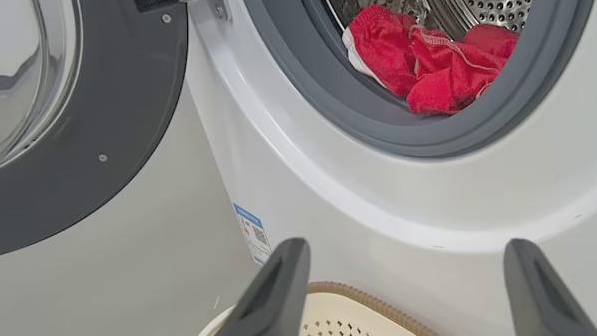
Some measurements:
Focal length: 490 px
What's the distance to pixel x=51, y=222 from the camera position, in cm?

The depth is 53.7 cm.

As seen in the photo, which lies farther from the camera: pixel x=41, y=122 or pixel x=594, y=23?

Pixel x=41, y=122 is farther.

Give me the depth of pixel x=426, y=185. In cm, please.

Its depth is about 40.6 cm.

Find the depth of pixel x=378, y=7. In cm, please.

Roughly 48.7 cm from the viewpoint.

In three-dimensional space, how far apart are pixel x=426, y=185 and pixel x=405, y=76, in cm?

Just about 11.5 cm.

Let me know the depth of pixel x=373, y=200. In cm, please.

Estimated at 47.3 cm.

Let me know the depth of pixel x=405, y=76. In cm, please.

The depth is 46.1 cm.

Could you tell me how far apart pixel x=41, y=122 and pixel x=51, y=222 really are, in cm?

I get 10.7 cm.

